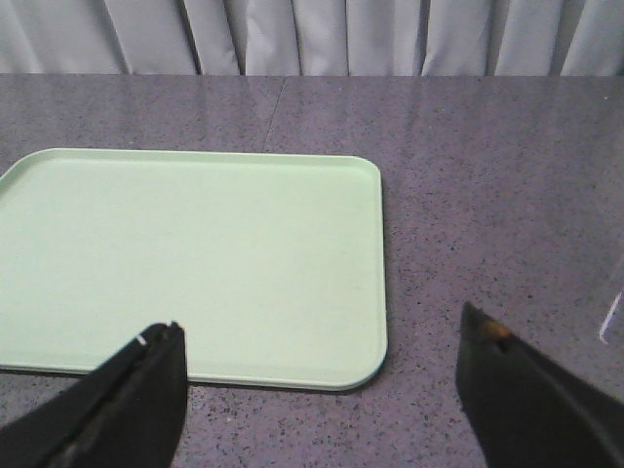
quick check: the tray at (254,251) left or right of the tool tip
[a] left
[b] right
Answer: a
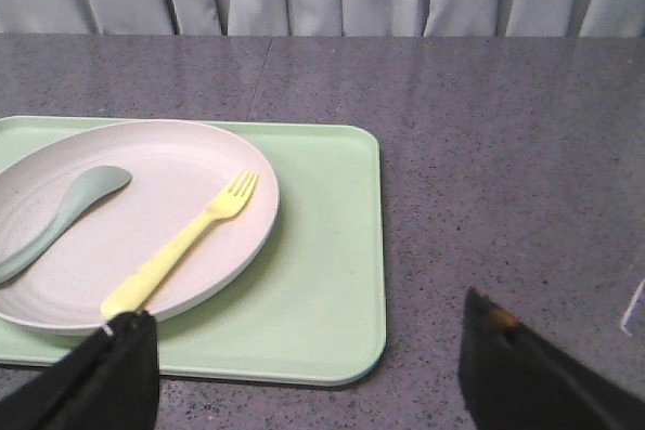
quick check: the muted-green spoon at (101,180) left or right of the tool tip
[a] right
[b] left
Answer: b
